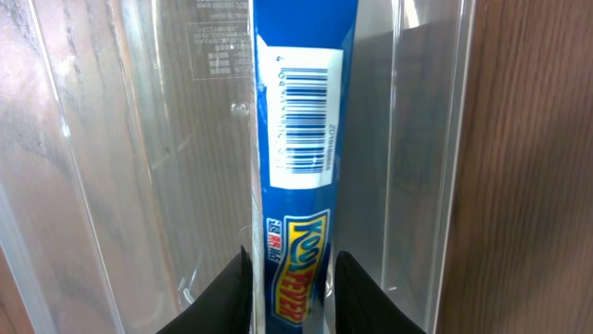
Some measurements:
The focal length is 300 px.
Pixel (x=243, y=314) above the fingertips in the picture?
No.
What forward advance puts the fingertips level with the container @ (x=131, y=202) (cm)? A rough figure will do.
Roughly 8 centimeters.
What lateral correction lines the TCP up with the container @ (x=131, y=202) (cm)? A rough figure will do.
10 centimeters left.
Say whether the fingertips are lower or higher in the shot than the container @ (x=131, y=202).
Lower.
